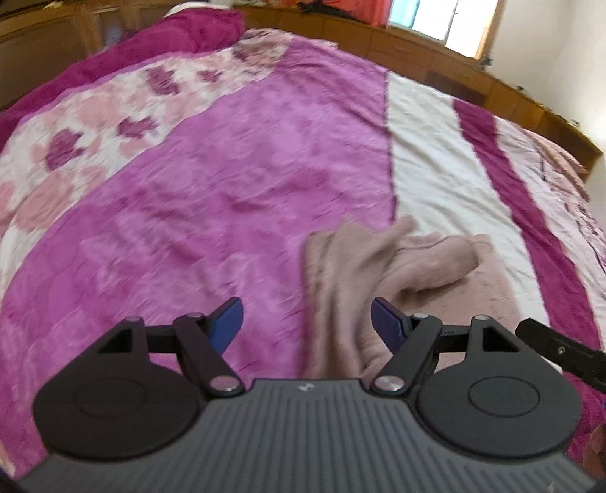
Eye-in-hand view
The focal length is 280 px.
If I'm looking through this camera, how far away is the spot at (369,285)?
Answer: 29.0 centimetres.
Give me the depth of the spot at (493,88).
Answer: 184.7 centimetres.
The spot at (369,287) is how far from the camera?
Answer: 28.8 centimetres.
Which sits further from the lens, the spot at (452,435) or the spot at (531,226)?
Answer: The spot at (531,226).
